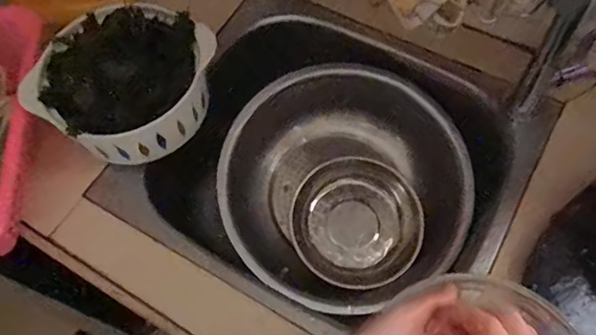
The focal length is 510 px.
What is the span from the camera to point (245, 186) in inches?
25.23

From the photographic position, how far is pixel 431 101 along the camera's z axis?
0.66 metres

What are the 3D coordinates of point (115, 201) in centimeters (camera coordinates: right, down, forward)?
(-20.8, 3.9, 57.9)

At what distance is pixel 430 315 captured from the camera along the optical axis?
34.5 cm

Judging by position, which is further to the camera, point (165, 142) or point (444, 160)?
point (444, 160)

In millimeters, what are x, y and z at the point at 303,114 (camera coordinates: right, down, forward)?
(8, -69, 663)

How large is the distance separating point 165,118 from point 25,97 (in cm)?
15.1

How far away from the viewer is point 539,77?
1.720ft

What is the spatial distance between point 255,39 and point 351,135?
18.1 cm

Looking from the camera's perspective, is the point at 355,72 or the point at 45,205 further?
the point at 355,72

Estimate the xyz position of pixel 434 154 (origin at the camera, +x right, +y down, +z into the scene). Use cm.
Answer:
(18.1, -1.7, 67.3)

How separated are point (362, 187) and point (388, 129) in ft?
0.28

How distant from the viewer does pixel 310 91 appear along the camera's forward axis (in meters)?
0.65

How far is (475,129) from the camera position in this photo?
2.130 feet

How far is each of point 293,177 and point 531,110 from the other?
12.26 inches

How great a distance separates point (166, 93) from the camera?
54.9 cm

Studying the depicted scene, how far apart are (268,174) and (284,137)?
52 mm

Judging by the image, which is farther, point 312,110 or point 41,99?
point 312,110

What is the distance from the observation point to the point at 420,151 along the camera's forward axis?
67.8 cm

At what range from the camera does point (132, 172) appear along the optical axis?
0.59 metres

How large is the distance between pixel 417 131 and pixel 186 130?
0.31m
